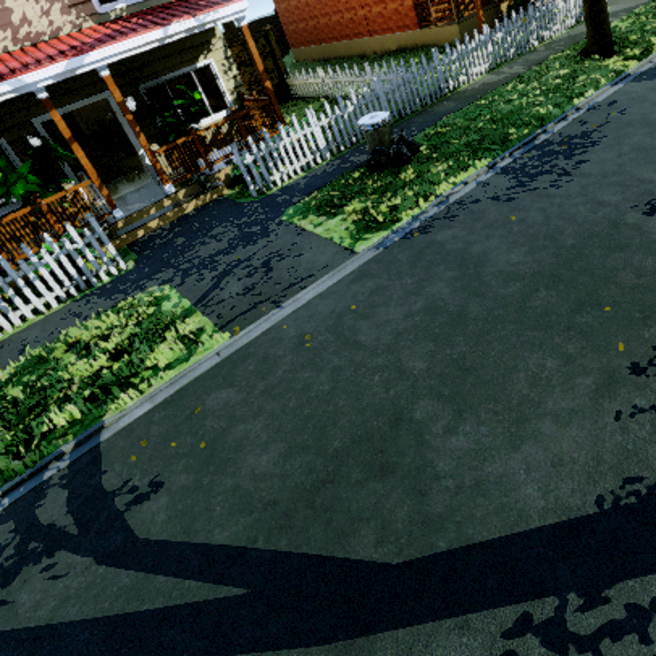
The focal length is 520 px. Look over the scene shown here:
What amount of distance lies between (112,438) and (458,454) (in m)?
4.14

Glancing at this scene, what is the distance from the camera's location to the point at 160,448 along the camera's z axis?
19.8 ft

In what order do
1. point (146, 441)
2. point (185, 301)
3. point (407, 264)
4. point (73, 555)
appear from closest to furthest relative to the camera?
point (73, 555), point (146, 441), point (407, 264), point (185, 301)

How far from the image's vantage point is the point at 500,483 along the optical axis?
407 cm

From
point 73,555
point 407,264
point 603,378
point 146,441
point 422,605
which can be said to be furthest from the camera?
point 407,264

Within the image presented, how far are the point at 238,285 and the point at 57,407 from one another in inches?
112

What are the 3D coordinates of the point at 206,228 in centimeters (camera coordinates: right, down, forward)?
(-240, -207, 1079)

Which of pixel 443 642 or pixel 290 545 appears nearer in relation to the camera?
pixel 443 642

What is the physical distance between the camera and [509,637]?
3.28 metres

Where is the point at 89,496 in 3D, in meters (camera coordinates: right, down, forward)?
(-2.35, 1.66, 5.86)

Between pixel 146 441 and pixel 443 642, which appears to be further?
pixel 146 441

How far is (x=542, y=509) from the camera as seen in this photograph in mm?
3776

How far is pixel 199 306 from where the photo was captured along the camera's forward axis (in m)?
8.25

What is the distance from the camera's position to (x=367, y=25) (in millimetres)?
20052

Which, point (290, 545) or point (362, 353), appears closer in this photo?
point (290, 545)

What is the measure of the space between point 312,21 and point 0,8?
1541 cm

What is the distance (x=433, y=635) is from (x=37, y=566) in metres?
3.78

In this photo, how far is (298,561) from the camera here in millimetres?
4289

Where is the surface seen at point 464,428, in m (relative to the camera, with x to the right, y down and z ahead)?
(1.24, 0.89, 4.60)

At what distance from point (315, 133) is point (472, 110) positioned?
3.69 metres

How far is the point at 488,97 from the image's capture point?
1165 cm

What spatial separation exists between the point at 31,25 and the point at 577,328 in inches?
491

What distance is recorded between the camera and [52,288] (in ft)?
35.3
